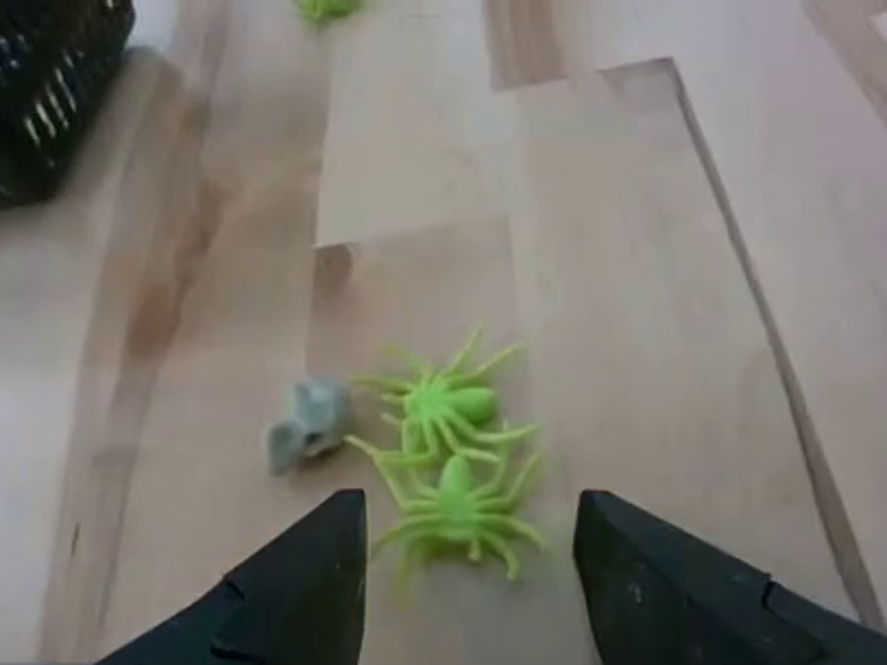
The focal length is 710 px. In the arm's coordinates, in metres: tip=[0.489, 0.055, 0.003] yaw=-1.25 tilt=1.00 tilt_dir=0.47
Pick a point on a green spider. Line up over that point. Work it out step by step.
Green spider: at (445, 402)
Going straight down, the gripper lands at: (481, 533)
Gap right in the image ~ -0.004 m
Gap up in the image ~ 0.023 m
Image right, in the arm's axes = (cos(yaw), sin(yaw)) = (cos(-1.25), sin(-1.25)) = (0.315, -0.949)
Image up, in the arm's axes = (-sin(yaw), cos(yaw)) = (0.949, 0.315)
Move = gap right * image right + gap up * image up = -0.004 * (0.315, -0.949) + 0.023 * (0.949, 0.315) = (0.021, 0.011) m
Target = tip + move = (0.489, 0.055) + (0.021, 0.011) = (0.510, 0.066) m
Length of the move = sqrt(0.021**2 + 0.011**2) = 0.024 m
Lined up before moving (within 0.02 m)? 0.024 >= 0.02, so no
